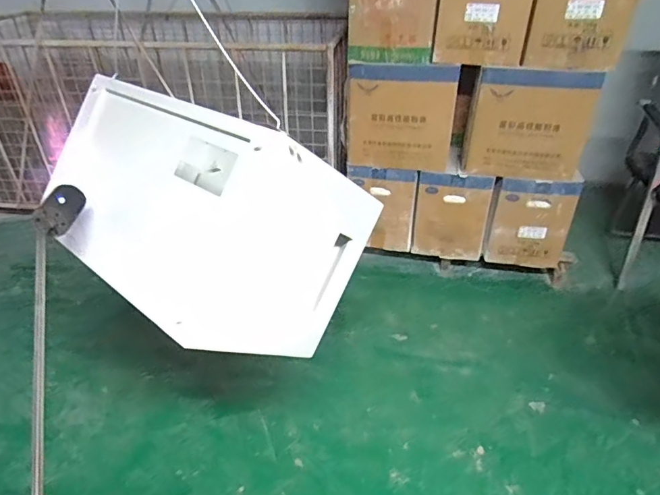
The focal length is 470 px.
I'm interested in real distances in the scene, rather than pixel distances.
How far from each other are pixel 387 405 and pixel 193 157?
95.4 centimetres

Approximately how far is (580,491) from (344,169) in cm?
130.6

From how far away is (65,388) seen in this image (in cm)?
149.8

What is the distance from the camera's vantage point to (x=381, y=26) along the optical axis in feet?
5.178

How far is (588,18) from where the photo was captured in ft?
4.776

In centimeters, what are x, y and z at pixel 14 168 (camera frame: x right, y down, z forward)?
(-152.0, -37.7, 227.4)

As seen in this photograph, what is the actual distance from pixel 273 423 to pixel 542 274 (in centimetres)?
122.7

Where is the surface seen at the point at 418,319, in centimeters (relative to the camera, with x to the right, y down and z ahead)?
(33.3, 27.2, 177.4)

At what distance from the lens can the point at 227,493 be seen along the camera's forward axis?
1203mm

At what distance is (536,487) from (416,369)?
50.3cm

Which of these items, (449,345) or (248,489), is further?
(449,345)

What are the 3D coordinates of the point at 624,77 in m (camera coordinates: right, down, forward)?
(1.412, -0.814, 2.315)

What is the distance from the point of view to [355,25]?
161.3cm

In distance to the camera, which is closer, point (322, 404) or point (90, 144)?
point (90, 144)

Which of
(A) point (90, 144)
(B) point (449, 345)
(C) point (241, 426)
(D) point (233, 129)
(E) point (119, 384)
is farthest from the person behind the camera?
(B) point (449, 345)

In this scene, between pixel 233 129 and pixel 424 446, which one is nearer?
pixel 233 129

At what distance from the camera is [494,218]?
72.62 inches

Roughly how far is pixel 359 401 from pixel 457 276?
78.1 centimetres

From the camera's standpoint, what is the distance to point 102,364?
1605 mm

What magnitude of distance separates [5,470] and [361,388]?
1.047 metres

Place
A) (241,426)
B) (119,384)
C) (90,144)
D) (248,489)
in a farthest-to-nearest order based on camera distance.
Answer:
(119,384) → (241,426) → (248,489) → (90,144)

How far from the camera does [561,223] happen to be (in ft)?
5.900

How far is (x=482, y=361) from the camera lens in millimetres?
1620
